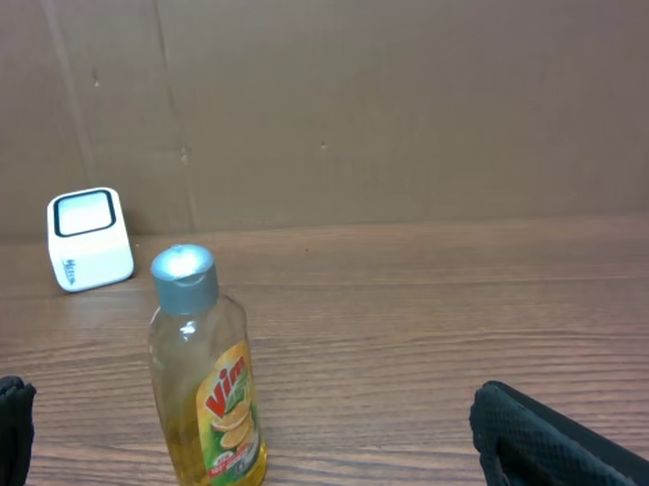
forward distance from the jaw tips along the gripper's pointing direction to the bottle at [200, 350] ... 11 cm.
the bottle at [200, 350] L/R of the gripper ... Left.
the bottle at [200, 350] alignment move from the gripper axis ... 3 cm left, 7 cm down.
